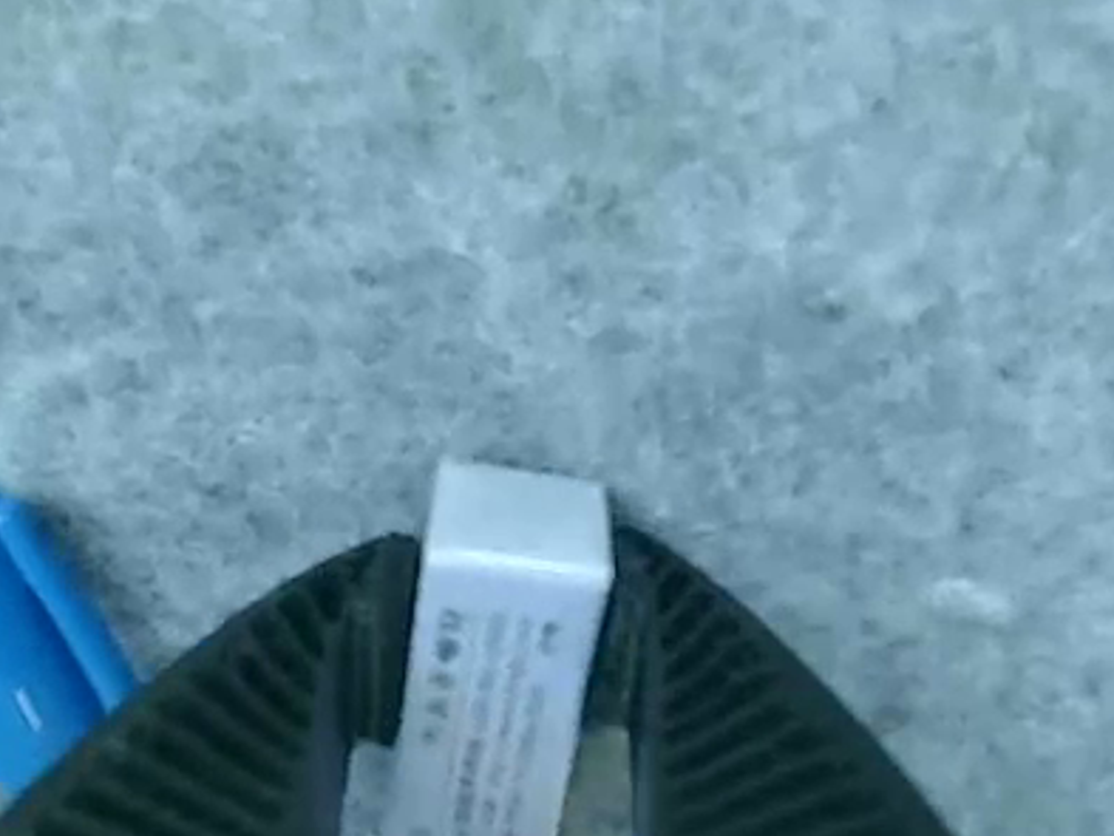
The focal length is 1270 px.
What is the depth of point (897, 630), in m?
0.119
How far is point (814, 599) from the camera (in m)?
0.118
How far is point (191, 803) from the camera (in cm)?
9.0
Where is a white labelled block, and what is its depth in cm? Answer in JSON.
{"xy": [491, 763], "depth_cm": 10.8}
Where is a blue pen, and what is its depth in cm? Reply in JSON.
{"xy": [1, 627], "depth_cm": 11.4}
